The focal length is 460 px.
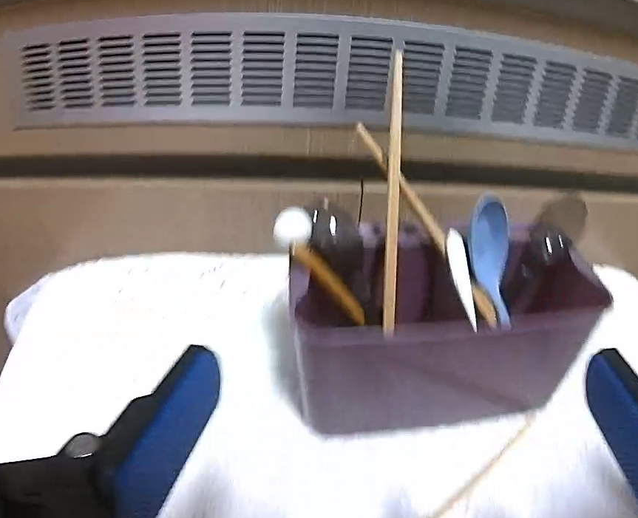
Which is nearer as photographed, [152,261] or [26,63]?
[26,63]

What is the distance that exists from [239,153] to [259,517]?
0.827ft

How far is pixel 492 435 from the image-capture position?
0.276 metres

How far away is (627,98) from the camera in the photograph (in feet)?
0.991

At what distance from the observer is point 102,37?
27.7 centimetres

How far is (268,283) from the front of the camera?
380 mm

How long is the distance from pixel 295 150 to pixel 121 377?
0.701 ft

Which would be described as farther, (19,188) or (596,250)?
(596,250)

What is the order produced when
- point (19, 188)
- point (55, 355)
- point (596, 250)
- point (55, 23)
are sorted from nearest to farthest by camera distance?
point (55, 23) < point (55, 355) < point (19, 188) < point (596, 250)

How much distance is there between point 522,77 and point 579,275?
0.511 ft

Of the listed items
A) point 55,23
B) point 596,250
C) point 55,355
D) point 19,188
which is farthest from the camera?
point 596,250

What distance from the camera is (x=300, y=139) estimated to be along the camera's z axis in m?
0.329

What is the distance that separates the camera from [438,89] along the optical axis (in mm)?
305

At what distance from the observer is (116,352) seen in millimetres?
323

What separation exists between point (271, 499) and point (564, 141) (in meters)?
0.345

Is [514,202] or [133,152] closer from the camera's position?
[133,152]

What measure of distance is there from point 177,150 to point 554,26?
302 mm

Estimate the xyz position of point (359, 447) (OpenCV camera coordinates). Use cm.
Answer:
(2.2, 12.1, 27.3)

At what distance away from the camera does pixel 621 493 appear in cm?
22.5

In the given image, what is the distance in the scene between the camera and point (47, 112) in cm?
30.9

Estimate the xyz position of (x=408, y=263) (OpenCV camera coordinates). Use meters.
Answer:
(0.056, 0.003, 0.283)

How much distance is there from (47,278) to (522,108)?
446 millimetres

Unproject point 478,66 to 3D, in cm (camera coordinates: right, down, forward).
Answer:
(11.3, -13.9, 29.3)
